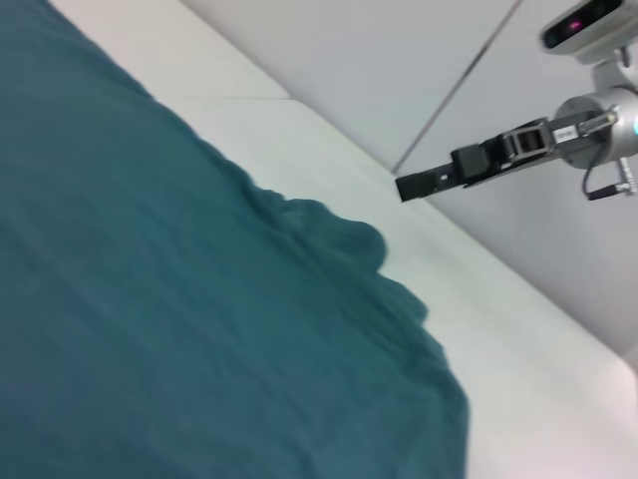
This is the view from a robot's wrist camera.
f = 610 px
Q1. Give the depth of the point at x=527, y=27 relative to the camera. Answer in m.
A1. It's 0.708 m away.

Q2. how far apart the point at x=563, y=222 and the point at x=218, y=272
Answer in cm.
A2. Estimated: 50.7 cm.

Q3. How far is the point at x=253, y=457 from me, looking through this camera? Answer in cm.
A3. The depth is 31.1 cm.

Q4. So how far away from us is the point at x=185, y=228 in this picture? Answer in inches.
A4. I'd estimate 17.4 in.

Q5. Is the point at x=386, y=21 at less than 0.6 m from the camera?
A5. no

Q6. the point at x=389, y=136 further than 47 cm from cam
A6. yes

